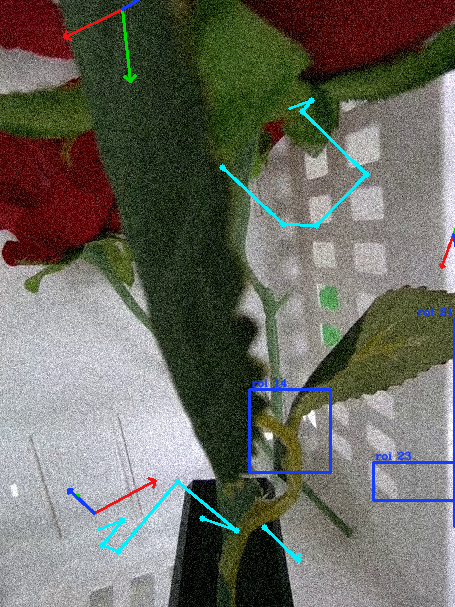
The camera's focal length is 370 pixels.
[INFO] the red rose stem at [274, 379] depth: 24.5cm.
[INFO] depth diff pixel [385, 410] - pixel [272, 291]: -4.1cm.
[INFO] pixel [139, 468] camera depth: 23.5cm.
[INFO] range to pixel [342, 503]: 25.6cm.
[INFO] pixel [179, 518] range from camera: 24.9cm.
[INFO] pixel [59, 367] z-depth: 21.2cm.
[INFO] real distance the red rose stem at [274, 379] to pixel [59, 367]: 13.2cm.
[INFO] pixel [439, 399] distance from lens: 15.8cm.
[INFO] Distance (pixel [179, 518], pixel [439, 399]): 18.4cm.
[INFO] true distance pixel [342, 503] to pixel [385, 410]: 10.4cm.
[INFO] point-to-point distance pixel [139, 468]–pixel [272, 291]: 14.1cm.
